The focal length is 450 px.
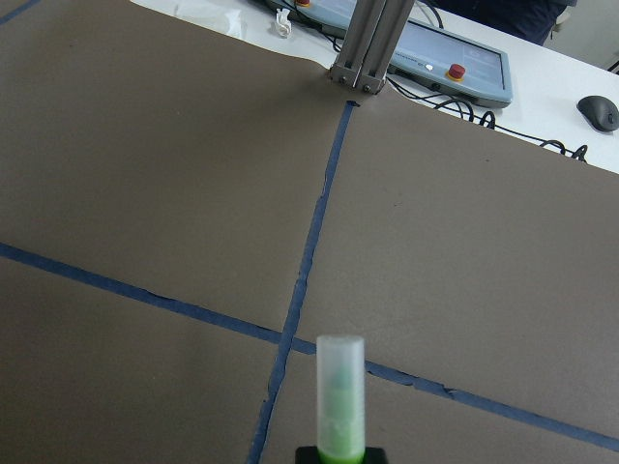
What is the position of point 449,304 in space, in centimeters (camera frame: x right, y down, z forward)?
(12.3, 6.2, 39.7)

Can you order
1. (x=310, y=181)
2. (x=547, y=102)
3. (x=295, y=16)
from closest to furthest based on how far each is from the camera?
(x=310, y=181)
(x=295, y=16)
(x=547, y=102)

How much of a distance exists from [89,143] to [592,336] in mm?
497

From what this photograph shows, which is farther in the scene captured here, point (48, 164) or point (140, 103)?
point (140, 103)

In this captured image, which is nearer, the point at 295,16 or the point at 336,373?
the point at 336,373

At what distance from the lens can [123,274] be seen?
0.334 metres

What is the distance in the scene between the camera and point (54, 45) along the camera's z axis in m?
0.486

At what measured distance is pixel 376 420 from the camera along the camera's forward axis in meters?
0.312

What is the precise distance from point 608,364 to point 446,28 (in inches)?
35.59

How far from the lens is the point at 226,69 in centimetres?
54.2

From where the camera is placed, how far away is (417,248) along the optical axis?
17.00 inches

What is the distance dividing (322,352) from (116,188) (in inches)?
11.77

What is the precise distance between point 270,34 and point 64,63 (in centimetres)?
45.1

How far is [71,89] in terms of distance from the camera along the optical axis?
0.449 m

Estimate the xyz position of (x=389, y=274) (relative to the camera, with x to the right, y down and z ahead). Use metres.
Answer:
(0.071, 0.035, 0.402)

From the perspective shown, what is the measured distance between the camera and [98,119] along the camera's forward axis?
16.99 inches

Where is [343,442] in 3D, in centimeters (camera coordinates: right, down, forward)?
(1.1, 6.5, 14.1)

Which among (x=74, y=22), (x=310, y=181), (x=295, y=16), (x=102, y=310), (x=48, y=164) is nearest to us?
(x=102, y=310)

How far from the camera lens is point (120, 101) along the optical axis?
45.5 centimetres

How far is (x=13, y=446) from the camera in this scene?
9.78 inches

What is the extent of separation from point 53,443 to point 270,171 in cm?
28.5

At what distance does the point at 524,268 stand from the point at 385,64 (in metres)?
0.288

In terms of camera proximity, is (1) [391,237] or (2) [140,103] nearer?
(1) [391,237]
